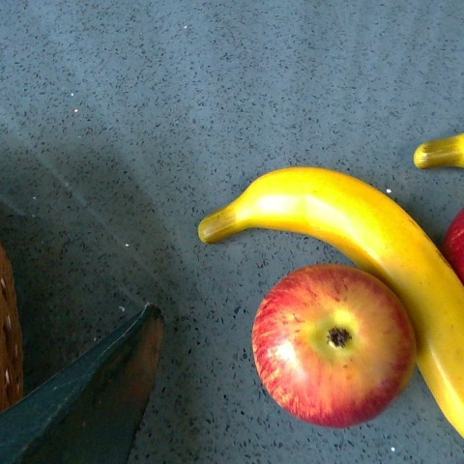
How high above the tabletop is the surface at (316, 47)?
It's 0.0 centimeters up.
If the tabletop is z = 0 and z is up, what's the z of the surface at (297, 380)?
It's 6.2 centimeters up.
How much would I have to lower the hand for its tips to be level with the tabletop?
I'd estimate 11.7 centimeters.
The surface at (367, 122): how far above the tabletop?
It's 0.0 centimeters up.
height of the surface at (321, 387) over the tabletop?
Its height is 6.4 centimeters.
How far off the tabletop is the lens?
It's 21.8 centimeters up.
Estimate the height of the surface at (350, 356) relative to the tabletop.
Its height is 6.7 centimeters.
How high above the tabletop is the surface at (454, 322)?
It's 3.8 centimeters up.
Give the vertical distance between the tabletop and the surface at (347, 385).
Its height is 6.5 centimeters.
